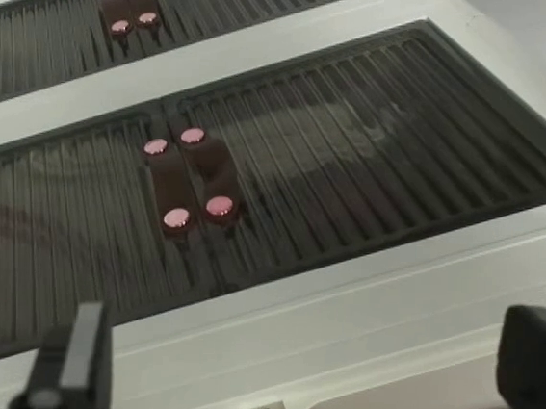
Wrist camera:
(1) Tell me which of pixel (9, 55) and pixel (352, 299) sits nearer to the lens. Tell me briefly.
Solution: pixel (352, 299)
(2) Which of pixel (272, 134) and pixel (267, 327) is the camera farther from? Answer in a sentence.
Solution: Pixel (272, 134) is further away.
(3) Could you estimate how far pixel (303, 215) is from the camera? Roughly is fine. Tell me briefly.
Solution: Depth: 39cm.
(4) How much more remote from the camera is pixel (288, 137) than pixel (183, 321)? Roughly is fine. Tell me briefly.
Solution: by 10cm
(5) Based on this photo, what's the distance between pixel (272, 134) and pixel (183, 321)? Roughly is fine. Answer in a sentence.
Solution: My estimate is 15cm.
